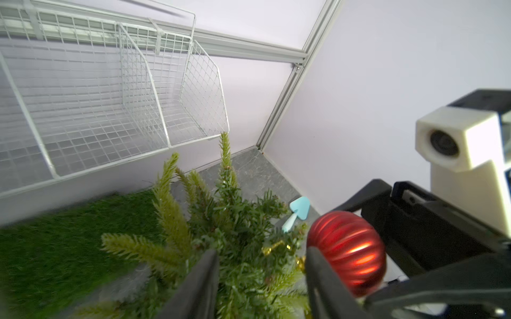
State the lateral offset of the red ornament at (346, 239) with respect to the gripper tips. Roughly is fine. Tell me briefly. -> For the red ornament at (346, 239): 6 centimetres to the right.
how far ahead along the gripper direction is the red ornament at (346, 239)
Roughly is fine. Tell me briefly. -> Something like 2 centimetres.
